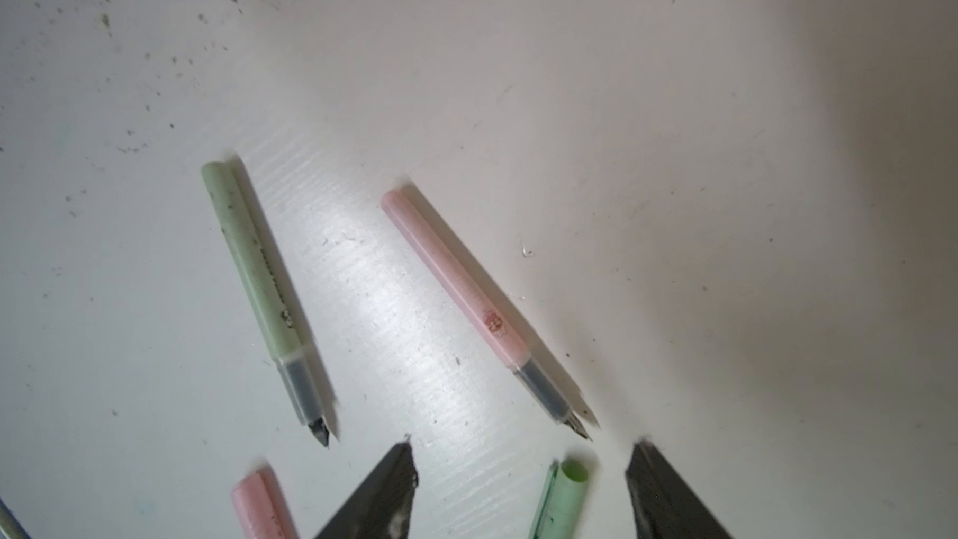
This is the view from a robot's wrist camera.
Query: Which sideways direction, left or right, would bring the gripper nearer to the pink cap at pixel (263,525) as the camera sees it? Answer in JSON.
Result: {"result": "left"}
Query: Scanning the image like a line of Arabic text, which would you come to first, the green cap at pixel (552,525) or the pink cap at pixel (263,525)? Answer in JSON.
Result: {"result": "the green cap"}
